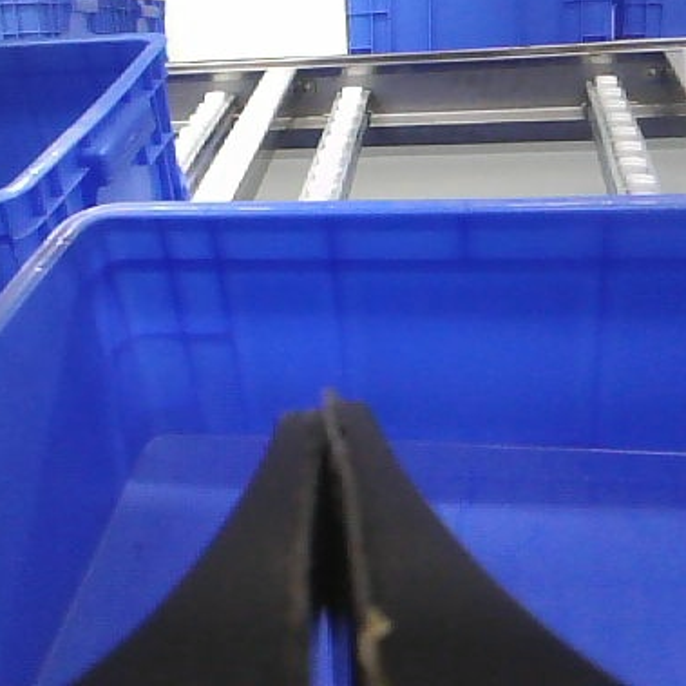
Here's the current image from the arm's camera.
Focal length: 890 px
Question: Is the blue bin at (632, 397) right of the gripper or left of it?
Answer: right

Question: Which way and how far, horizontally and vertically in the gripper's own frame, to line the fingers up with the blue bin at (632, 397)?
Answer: 17.2 centimetres to the right, 18.6 centimetres down

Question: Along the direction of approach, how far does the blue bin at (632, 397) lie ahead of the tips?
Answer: 33.1 centimetres

